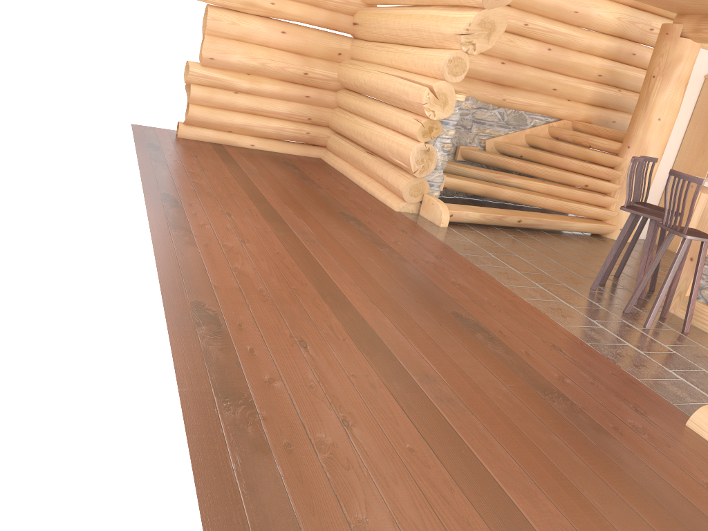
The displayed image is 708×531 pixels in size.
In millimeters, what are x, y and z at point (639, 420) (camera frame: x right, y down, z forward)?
(1693, 915, 3631)

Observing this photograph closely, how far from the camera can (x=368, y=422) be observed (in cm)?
302

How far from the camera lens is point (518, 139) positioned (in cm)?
932

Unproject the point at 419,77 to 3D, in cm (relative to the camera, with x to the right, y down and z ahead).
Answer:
(80, -229, 748)

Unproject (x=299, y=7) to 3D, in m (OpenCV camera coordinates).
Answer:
(-0.83, -3.90, 9.27)

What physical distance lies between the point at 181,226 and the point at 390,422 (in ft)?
9.96

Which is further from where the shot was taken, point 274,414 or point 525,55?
point 525,55

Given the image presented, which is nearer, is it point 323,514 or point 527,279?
point 323,514

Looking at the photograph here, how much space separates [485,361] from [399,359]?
61cm

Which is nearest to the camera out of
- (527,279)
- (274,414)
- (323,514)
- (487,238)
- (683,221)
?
(323,514)

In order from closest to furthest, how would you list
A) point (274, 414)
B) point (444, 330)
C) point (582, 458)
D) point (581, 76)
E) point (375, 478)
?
1. point (375, 478)
2. point (274, 414)
3. point (582, 458)
4. point (444, 330)
5. point (581, 76)

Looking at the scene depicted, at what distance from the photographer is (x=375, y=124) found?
863 cm

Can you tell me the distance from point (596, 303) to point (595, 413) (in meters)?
2.26

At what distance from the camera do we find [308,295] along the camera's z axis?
4.42m

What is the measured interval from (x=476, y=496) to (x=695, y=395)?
7.58 ft

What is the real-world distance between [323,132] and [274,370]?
7307 millimetres

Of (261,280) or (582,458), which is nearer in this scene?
(582,458)

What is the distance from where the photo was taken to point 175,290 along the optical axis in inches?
159

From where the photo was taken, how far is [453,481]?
2711mm

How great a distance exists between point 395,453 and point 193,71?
771cm

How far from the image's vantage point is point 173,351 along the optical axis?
328 centimetres

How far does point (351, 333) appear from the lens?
3.95 m

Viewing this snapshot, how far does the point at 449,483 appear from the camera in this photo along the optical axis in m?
2.69
